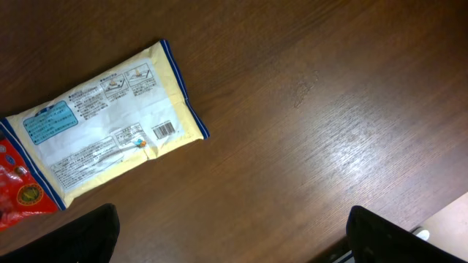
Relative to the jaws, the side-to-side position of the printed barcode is 0.089 m left.
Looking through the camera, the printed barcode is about 0.305 m away.
